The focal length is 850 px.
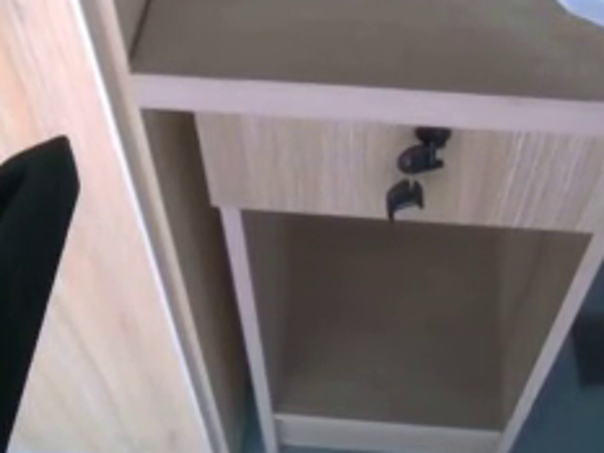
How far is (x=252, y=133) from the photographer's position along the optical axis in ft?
1.776

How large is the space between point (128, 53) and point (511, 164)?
0.821 ft

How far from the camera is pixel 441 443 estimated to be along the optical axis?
1.060m

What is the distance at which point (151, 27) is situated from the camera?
1.676 feet

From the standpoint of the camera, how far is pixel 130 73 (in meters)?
0.494

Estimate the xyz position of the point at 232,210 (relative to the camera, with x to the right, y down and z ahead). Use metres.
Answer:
(-0.053, -0.012, 0.652)

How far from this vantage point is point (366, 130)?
52.3cm

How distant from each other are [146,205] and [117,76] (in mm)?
129

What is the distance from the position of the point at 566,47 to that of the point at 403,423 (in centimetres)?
62.9

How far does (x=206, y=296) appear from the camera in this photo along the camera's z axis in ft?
2.545

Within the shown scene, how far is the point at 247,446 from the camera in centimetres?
111.8

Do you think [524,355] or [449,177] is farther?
[524,355]

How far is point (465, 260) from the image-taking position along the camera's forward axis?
1143 millimetres

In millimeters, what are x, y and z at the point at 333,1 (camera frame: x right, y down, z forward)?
(19, -140, 520)

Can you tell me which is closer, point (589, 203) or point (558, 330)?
point (589, 203)

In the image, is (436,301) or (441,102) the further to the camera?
(436,301)

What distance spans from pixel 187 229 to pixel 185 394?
0.279 metres

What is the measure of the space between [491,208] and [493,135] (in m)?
0.081

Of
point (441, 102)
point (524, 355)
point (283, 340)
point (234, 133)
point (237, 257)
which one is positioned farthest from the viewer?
point (283, 340)

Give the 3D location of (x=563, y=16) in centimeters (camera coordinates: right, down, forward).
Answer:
(16.0, -12.9, 50.9)

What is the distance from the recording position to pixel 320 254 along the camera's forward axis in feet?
3.776

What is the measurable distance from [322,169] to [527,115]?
144 mm

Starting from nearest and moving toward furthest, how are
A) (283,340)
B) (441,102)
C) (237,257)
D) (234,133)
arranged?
1. (441,102)
2. (234,133)
3. (237,257)
4. (283,340)
